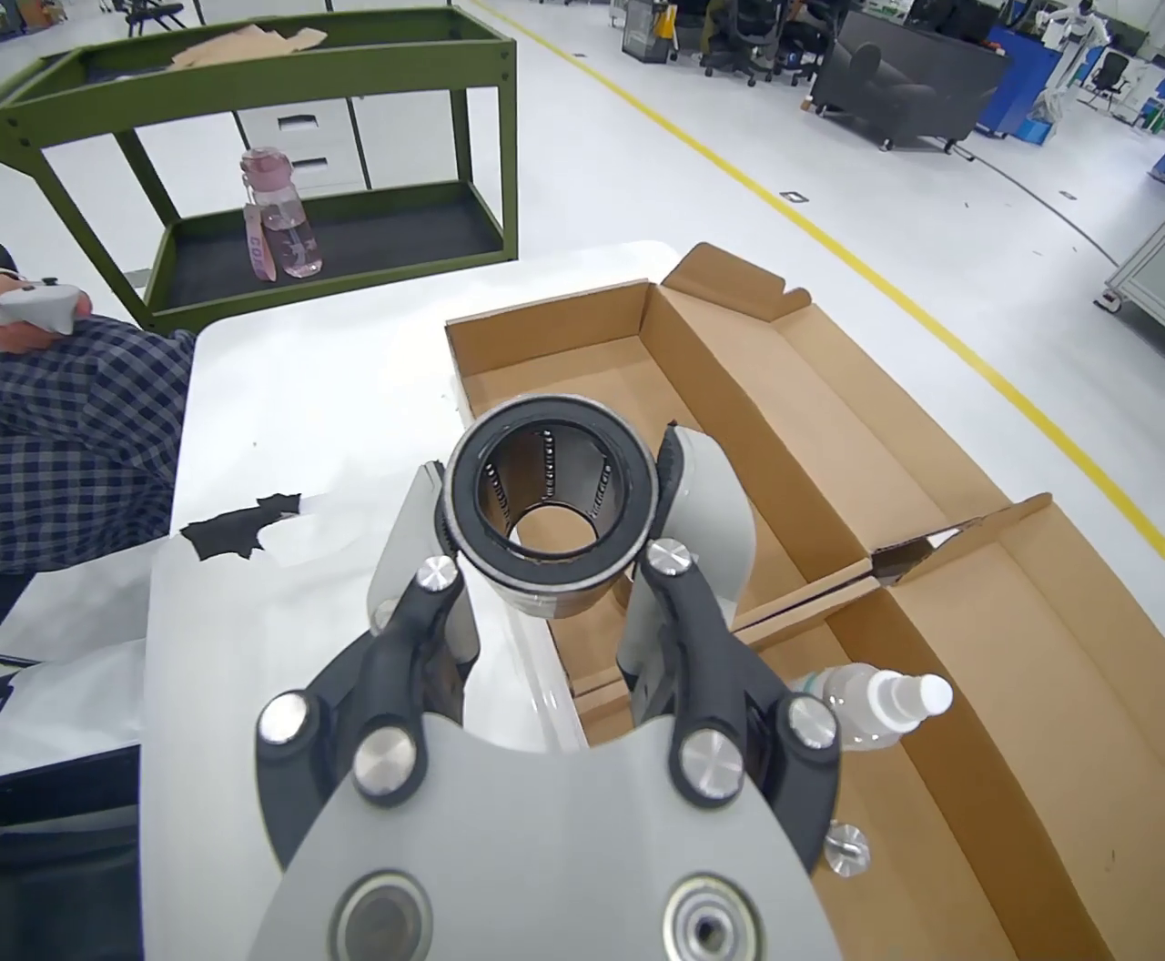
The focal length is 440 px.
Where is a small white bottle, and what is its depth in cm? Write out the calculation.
Location: (868, 693)
Edge pixels: (866, 664), (884, 748)
Size in pixels = √((884 - 866)² + (748 - 664)²) = 86 px
Real size ≈ 4.0 cm
Distance = focal length × real size / size in pixels = 440 × 4.0 / 86 = 20.5 cm
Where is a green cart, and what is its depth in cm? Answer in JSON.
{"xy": [291, 90], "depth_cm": 53.9}
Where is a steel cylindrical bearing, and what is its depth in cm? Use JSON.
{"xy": [551, 520], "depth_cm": 35.8}
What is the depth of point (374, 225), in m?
0.969
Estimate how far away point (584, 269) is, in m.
0.558
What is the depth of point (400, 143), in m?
1.704
